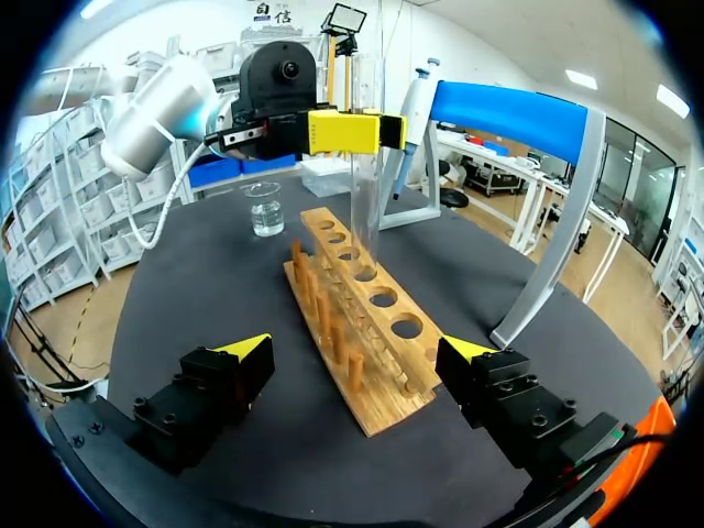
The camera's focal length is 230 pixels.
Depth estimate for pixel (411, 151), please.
Approximately 30.0 cm
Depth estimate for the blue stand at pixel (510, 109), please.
Approximately 17.6 cm
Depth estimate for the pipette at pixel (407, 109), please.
Approximately 27.8 cm
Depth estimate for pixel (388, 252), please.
Approximately 36.2 cm
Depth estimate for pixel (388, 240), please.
Approximately 39.2 cm
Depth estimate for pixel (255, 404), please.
Approximately 16.8 cm
